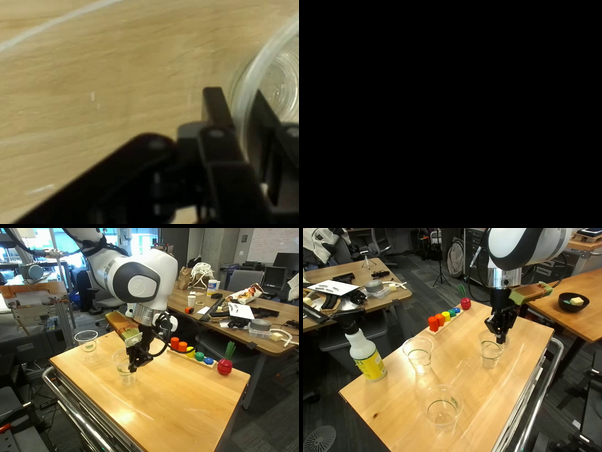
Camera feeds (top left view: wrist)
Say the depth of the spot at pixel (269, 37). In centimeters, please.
Roughly 23.2 cm.

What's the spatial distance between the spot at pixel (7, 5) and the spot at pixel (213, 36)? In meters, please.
~0.115 m

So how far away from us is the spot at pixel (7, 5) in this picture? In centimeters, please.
It's about 22.0 cm away.

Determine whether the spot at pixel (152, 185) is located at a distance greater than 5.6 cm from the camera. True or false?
true

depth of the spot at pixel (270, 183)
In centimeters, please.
About 12.8 cm.

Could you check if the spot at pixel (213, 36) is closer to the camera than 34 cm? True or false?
true

